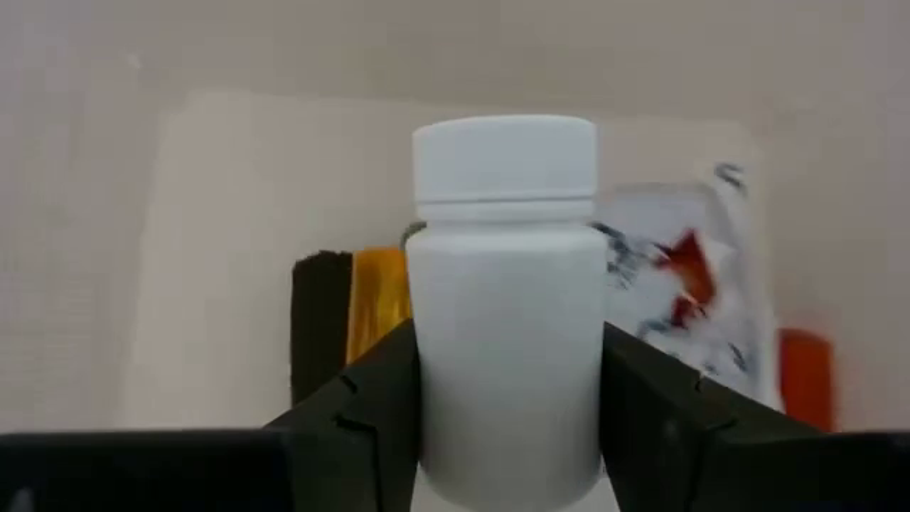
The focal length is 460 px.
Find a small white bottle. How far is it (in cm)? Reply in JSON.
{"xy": [506, 253], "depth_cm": 7.9}
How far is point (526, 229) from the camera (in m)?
0.081
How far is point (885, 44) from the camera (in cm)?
27.6
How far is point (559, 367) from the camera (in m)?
0.083
